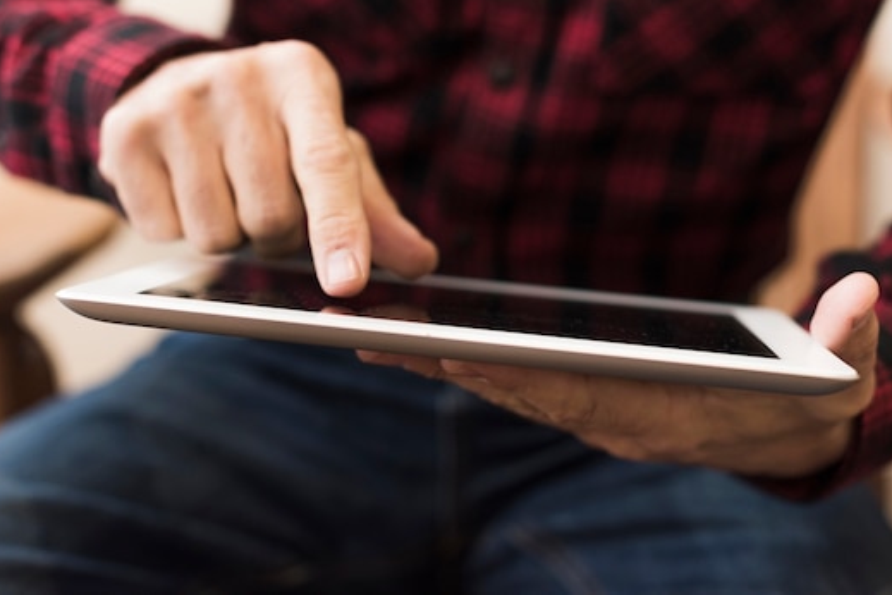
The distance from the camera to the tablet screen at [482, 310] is 47 cm.
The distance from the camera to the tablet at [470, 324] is 44 cm.
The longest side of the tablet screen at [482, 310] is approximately 19 cm.
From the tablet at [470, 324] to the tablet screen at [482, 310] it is 4 cm.
